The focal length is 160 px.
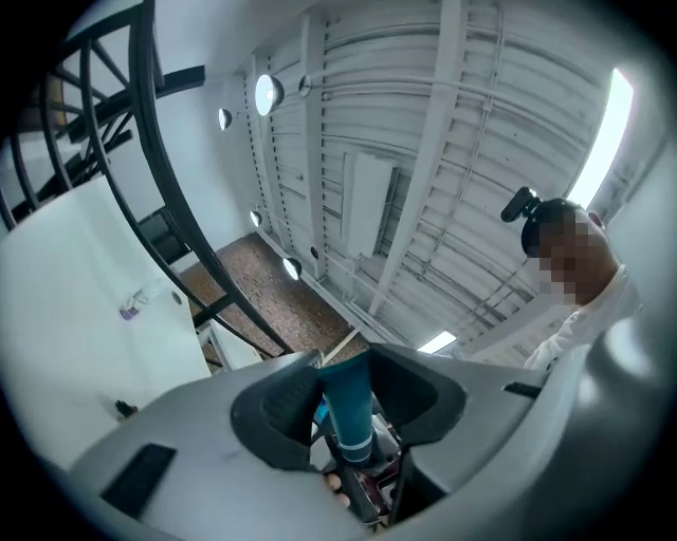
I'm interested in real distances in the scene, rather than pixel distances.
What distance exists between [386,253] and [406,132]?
6.000 ft

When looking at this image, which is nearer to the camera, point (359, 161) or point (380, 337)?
point (359, 161)

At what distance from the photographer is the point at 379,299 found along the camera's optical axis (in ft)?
10.224

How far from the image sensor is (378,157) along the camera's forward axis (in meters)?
1.608

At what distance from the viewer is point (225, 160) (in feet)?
12.321

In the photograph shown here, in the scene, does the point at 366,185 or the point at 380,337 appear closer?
the point at 366,185

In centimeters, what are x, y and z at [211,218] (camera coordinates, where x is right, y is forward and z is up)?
(-440.0, 441.4, 159.8)

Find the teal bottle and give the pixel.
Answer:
[347, 407]

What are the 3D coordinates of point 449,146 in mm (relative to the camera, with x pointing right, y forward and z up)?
(1122, 1254, 1248)

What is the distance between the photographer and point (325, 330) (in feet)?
12.861

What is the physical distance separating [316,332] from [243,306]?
3.199 m

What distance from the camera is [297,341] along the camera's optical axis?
3.645 meters

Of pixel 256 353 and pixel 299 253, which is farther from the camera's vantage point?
pixel 299 253

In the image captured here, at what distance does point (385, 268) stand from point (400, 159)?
5.176ft

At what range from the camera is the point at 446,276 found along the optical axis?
2076mm

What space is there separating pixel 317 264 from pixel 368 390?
4284 mm

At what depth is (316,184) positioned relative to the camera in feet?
9.169

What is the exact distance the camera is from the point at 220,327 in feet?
2.663
